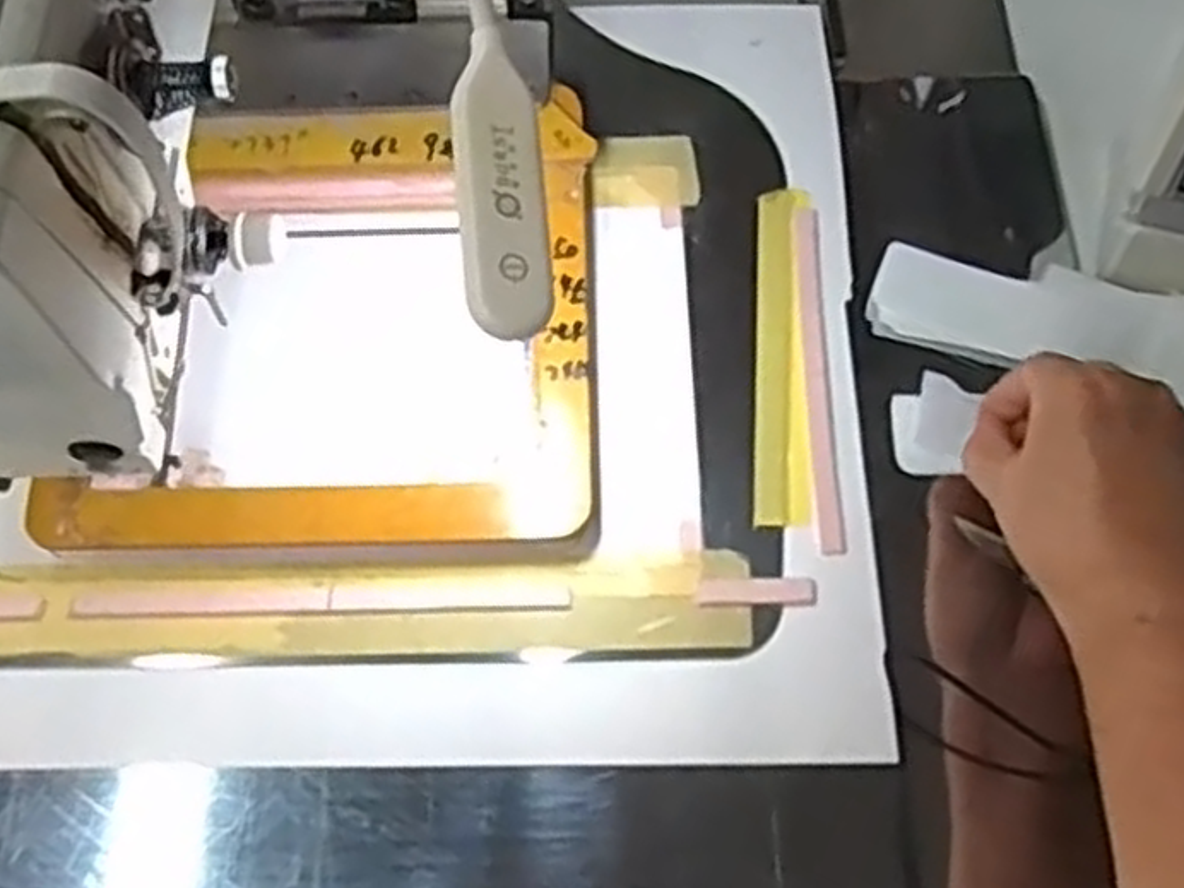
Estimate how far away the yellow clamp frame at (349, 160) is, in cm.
54.5
